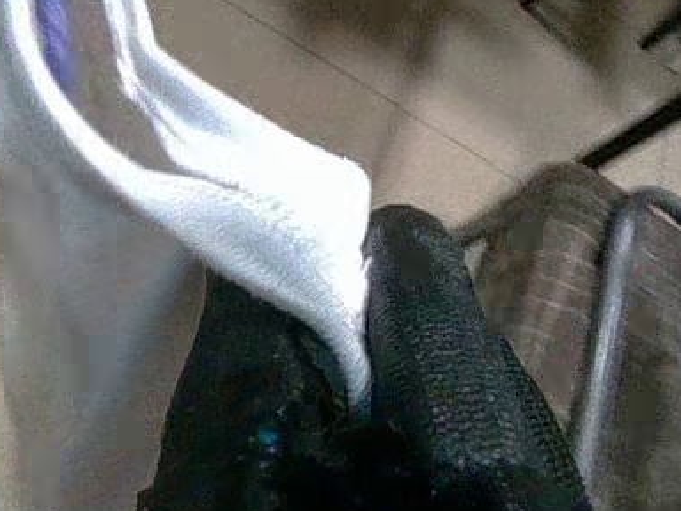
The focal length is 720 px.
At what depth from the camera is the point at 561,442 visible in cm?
6.6

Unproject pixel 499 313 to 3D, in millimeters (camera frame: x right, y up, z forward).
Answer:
(146, -52, 685)

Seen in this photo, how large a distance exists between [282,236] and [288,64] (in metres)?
1.069

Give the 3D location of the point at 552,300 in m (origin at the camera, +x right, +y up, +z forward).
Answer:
(0.188, -0.039, 0.659)

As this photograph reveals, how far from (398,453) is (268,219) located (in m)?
0.023

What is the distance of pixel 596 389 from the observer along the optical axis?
2.031 feet

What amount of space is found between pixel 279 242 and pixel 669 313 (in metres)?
0.717

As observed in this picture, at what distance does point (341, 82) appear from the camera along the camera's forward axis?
1120mm

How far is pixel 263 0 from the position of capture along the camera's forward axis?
1.108 metres

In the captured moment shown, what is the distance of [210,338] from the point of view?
6.5 centimetres

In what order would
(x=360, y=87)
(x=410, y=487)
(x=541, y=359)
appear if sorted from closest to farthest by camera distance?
(x=410, y=487) < (x=541, y=359) < (x=360, y=87)

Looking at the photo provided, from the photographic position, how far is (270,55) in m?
1.079

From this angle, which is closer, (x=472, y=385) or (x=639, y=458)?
(x=472, y=385)

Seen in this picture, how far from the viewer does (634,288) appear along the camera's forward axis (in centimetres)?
69.4

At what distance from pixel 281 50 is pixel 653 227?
615 millimetres

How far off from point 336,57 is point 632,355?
2.208 ft

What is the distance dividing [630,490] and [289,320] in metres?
0.633

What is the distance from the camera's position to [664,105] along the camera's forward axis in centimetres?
82.8

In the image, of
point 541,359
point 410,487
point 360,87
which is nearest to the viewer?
point 410,487

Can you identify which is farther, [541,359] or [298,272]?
[541,359]

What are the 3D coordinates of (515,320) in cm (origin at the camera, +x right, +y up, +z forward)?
(15.5, -5.6, 66.0)

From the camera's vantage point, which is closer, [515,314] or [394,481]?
[394,481]

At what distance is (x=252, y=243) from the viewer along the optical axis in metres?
0.065
